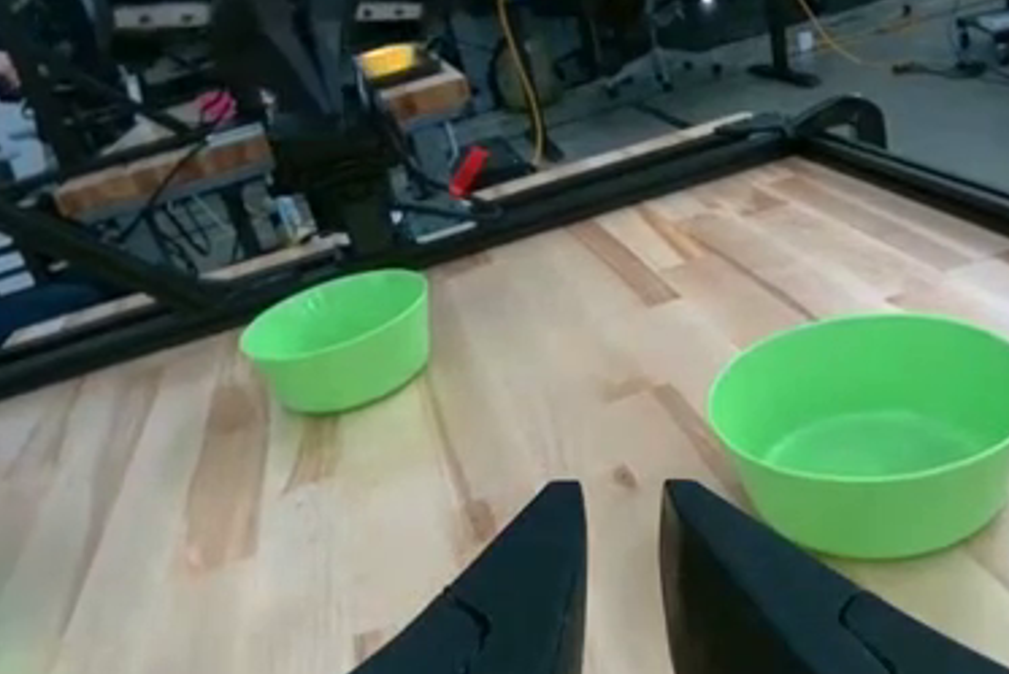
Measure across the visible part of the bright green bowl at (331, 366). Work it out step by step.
Actual size ≈ 9.8 cm
Opposite edges: (263, 371), (427, 316)
Apparent size = √((427 − 263)² + (371 − 316)²) = 173 px
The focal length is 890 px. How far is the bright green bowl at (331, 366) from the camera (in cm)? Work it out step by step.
Depth = focal length × actual size ÷ apparent size = 890 × 9.8 ÷ 173 = 50.4 cm
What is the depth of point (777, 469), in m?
0.30
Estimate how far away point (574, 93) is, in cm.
442.8
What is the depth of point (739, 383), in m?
0.37
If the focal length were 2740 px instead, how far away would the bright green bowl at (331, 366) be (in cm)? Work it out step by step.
Depth = focal length × actual size ÷ apparent size = 2740 × 9.8 ÷ 173 = 155.2 cm
